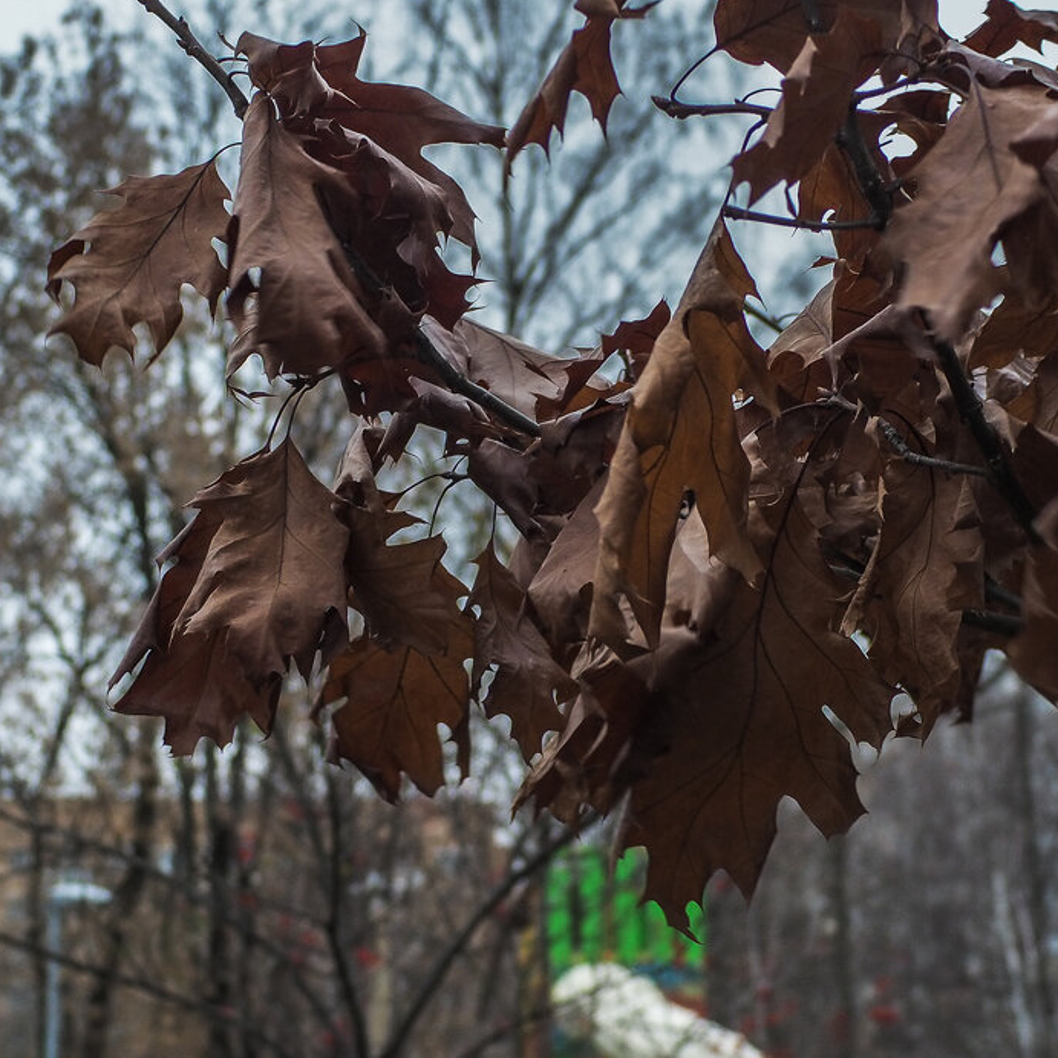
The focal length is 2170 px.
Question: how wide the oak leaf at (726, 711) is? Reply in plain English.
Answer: The estimated width of the oak leaf at (726, 711) is 0.093 m.

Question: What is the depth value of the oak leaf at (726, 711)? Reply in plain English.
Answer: Measured from the camera, the oak leaf at (726, 711) is 0.718 m away.

